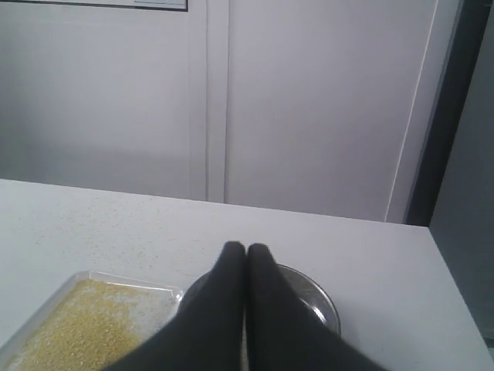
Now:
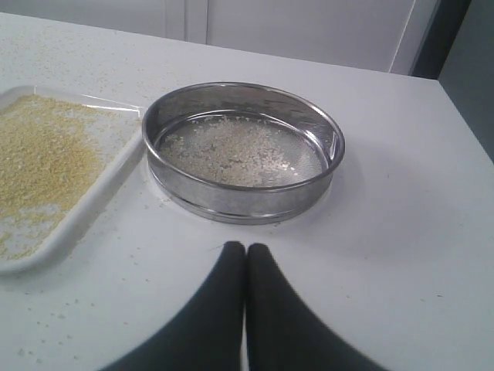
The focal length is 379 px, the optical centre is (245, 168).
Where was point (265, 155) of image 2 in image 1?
hidden
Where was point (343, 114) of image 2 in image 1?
[344, 276]
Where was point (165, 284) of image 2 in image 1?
out of view
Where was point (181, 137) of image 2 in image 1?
hidden
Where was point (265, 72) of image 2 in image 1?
[275, 231]
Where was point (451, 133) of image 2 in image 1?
[439, 292]
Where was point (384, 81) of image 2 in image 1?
[379, 232]
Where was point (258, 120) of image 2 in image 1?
hidden
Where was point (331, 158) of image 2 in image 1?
hidden
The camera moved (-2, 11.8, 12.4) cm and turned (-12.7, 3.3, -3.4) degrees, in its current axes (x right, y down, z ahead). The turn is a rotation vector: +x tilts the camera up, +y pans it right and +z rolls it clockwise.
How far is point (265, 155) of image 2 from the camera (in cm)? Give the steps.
Match in image 1: hidden, so can't triangulate
Depth ≈ 42.9 cm
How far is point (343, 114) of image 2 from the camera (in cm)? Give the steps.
Match in image 1: (344, 276)
Lens distortion: small
Corrected for the turn = (344, 276) rotated by (12.7, -3.3, 3.4) degrees = (314, 193)
Shift in y = 193 − 114 = 79 px
Pixels from centre = 193 − 168 = 25 px
Depth = (focal length × move down − pixels from centre × move ahead) ÷ shift = (379 × 11.8 − 25 × 12.4) ÷ 79 = (4472.2 − 310) ÷ 79 = 4162.2 ÷ 79 = 52.7 cm
